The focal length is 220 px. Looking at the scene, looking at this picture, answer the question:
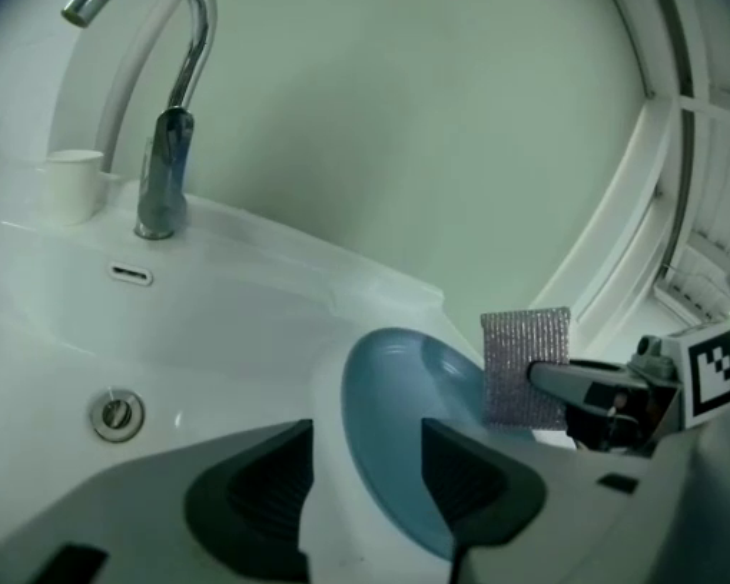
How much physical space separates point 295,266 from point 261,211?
18.5 cm

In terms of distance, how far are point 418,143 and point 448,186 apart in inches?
5.10

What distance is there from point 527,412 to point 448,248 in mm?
499

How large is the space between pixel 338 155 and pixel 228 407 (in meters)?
0.440

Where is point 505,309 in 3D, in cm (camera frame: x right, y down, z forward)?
(63.3, 7.0, 86.1)

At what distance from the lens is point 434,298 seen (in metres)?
0.468

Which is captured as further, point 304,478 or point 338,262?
point 338,262

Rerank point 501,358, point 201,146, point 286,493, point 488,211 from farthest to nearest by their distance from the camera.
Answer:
point 488,211
point 201,146
point 501,358
point 286,493

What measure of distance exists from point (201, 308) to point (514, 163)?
0.759 metres

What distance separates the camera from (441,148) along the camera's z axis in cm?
43.0

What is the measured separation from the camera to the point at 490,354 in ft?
0.610

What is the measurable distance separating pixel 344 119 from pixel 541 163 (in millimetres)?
607

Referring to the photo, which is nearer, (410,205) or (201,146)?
(201,146)

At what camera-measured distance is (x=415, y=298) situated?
1.461ft

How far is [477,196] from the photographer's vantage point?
522 mm

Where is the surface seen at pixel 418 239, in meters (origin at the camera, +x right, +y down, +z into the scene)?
(0.137, -0.136, 0.544)

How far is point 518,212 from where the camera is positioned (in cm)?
59.0

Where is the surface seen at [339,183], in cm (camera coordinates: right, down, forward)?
(-5.1, -22.1, 42.1)

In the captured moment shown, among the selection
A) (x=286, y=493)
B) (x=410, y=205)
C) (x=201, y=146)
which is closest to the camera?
(x=286, y=493)

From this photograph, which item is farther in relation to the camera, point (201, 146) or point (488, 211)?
point (488, 211)

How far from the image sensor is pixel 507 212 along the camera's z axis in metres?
0.576

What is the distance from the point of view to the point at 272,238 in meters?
0.296

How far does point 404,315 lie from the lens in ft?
1.328
